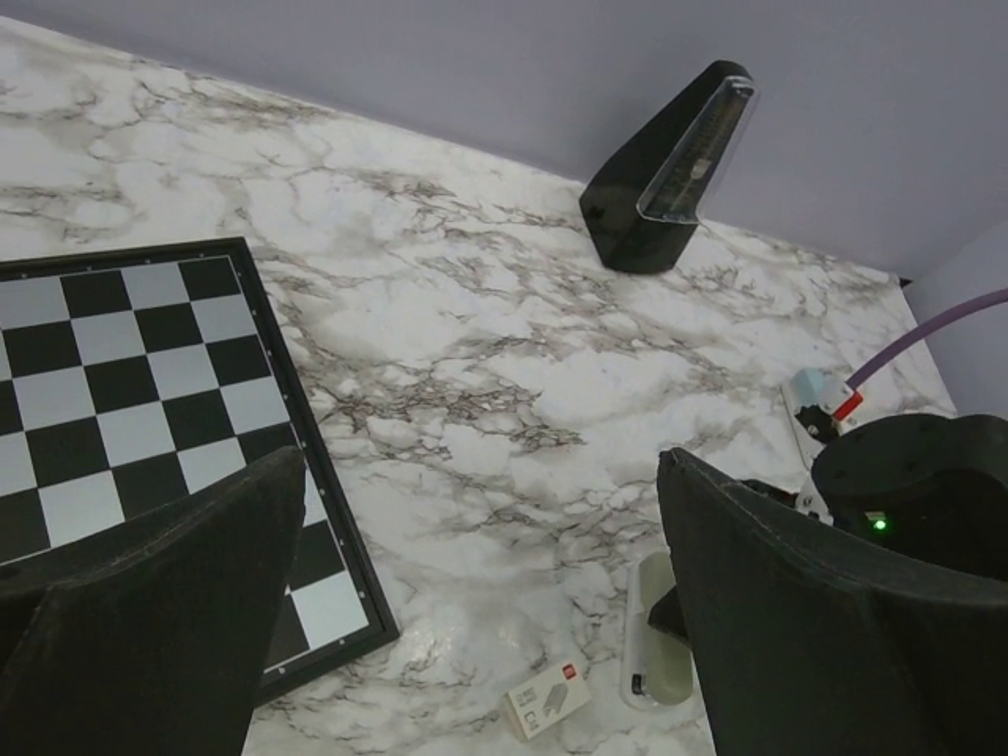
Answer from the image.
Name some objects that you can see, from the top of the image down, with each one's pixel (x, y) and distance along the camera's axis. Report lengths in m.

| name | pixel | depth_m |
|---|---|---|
| black knife block | [638, 210] | 0.601 |
| black and white chessboard | [133, 383] | 0.389 |
| small white box | [542, 701] | 0.398 |

